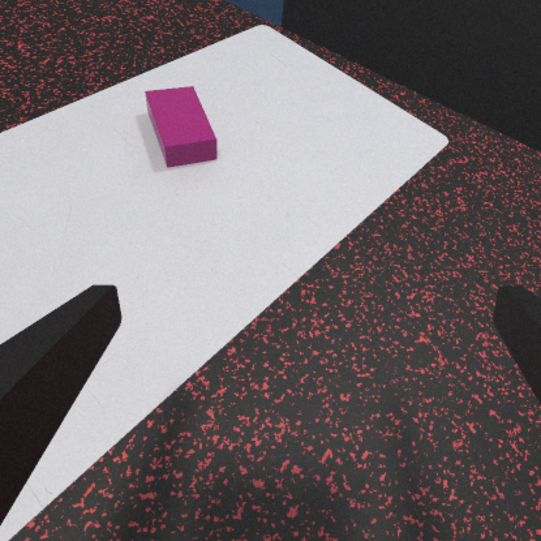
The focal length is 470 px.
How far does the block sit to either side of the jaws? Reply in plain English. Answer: Looks like 3.2 inches left.
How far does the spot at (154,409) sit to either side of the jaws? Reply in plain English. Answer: Looks like 2.8 inches left.
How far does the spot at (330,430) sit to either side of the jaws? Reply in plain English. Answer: Looks like 0.3 inches right.
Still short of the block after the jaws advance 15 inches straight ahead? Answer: nope
